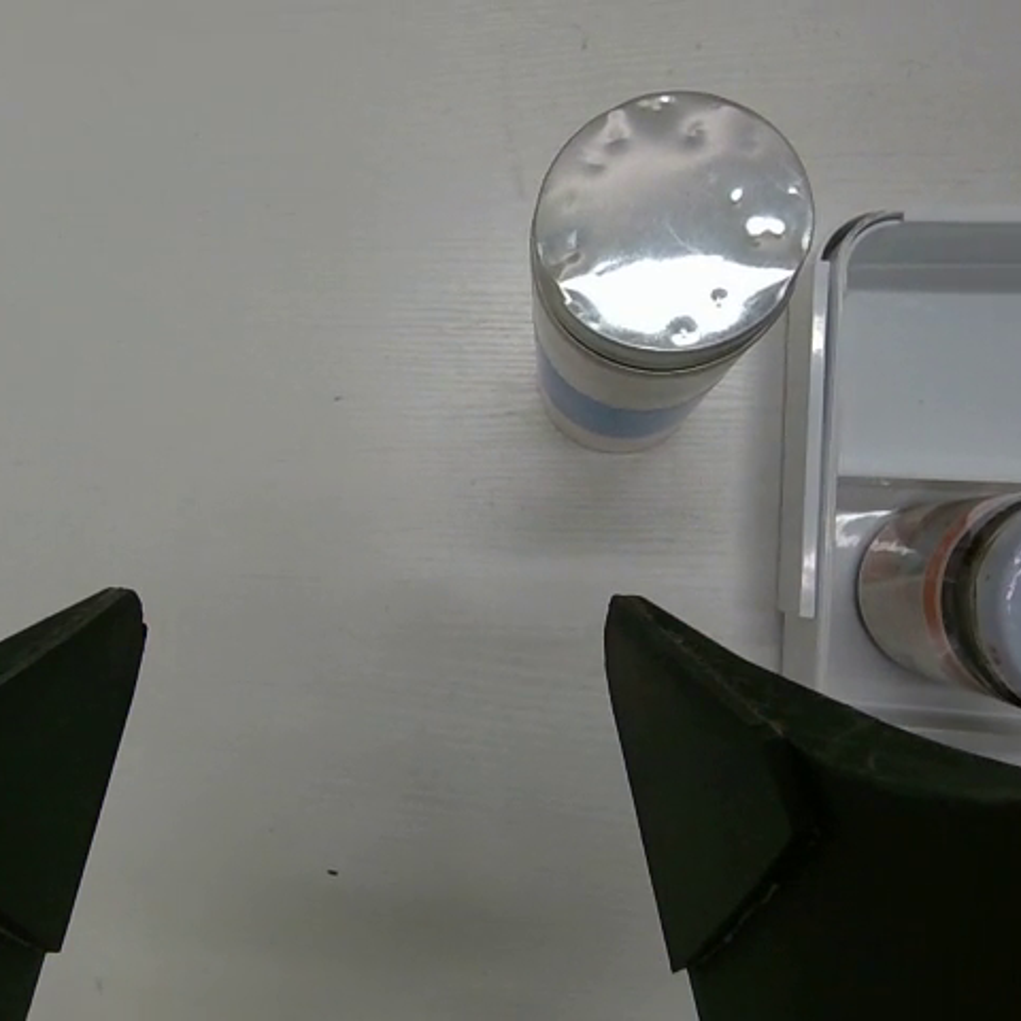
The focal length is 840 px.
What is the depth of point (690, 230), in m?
0.171
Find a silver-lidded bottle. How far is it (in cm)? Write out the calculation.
Position in the image: (673, 222)
Edge pixels: (532, 271), (798, 271)
Size in the image = 798 - 532 = 266 px
Actual size ≈ 5.4 cm
Depth = focal length * actual size / size in the image = 840 * 5.4 / 266 = 17.1 cm
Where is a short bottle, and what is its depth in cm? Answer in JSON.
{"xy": [975, 586], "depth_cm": 20.9}
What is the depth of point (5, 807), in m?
0.102
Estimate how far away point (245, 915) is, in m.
0.334
